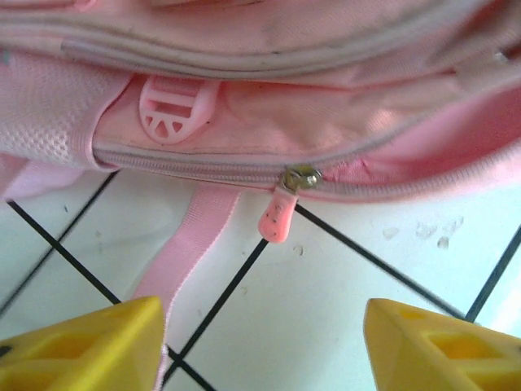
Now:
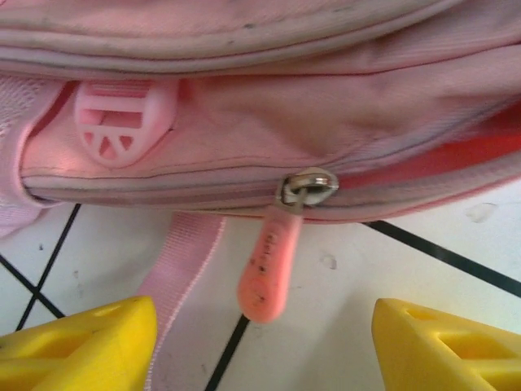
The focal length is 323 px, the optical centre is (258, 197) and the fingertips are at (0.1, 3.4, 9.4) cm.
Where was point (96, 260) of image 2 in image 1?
[118, 223]
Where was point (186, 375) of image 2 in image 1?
[184, 317]
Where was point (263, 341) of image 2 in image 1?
[247, 296]
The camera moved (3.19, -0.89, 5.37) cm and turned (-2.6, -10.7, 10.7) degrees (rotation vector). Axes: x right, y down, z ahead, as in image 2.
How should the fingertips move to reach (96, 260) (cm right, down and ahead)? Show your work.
Match in image 1: (118, 223)
Lens distortion: small
Corrected for the turn = (118, 223) rotated by (2.6, 10.7, -10.7) degrees = (190, 226)
Disparity in x = 190 - 96 = 94 px
Pixels from centre = 190 - 258 = -68 px
Depth = (focal length * move right - pixels from centre * move ahead) / disparity = (323 * 3.19 - (-68) * 5.37) / 94 = (1030.37 - (-365.16)) / 94 = 1395.53 / 94 = 14.8 cm
Right of the camera = (x - centre x) * depth / focal length = (96 - 258) * 14.8 / 323 = -7.4 cm
Down from the camera = (y - centre y) * depth / focal length = (260 - 197) * 14.8 / 323 = 2.9 cm
Offset = (right, down, depth) - fingertips = (-7.4, 2.9, 14.8) - (0.1, 3.4, 9.4) = (-7.5, -0.5, 5.4) cm
Is that point where the fingertips would close? no
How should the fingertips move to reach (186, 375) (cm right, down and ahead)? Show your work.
Match in image 1: (184, 317)
Lens distortion: small
Corrected for the turn = (184, 317) rotated by (2.6, 10.7, -10.7) degrees = (267, 304)
Disparity in x = 267 - 186 = 81 px
Pixels from centre = 267 - 258 = 9 px
Depth = (focal length * move right - pixels from centre * move ahead) / disparity = (323 * 3.19 - 9 * 5.37) / 81 = (1030.37 - 48.33) / 81 = 982.04 / 81 = 12.1 cm
Right of the camera = (x - centre x) * depth / focal length = (186 - 258) * 12.1 / 323 = -2.7 cm
Down from the camera = (y - centre y) * depth / focal length = (375 - 197) * 12.1 / 323 = 6.7 cm
Offset = (right, down, depth) - fingertips = (-2.7, 6.7, 12.1) - (0.1, 3.4, 9.4) = (-2.8, 3.3, 2.7) cm
Is that point where the fingertips would close? no
